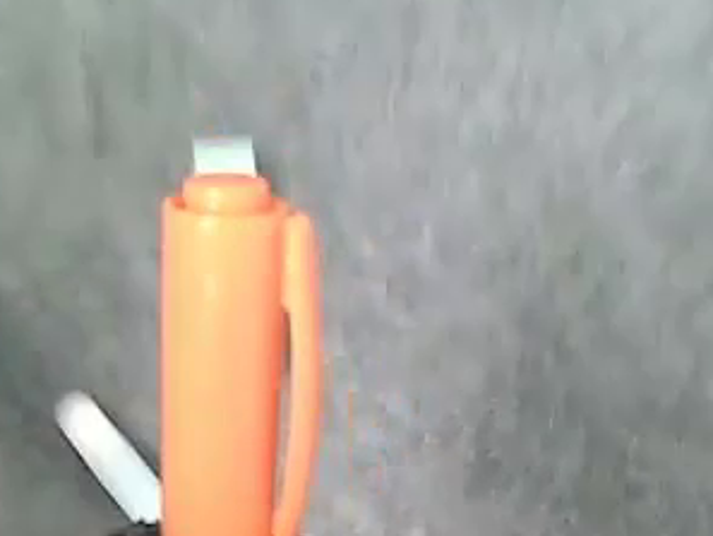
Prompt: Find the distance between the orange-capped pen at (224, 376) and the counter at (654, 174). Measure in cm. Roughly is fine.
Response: 25 cm.

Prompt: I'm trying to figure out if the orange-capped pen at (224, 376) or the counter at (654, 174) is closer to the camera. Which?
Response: The orange-capped pen.

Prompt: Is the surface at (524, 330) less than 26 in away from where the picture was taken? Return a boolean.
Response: True

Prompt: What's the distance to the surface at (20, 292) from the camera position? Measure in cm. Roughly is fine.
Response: 28 cm.

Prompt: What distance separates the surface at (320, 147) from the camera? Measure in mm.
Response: 310 mm.

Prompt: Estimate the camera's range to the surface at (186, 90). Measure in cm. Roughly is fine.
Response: 30 cm.

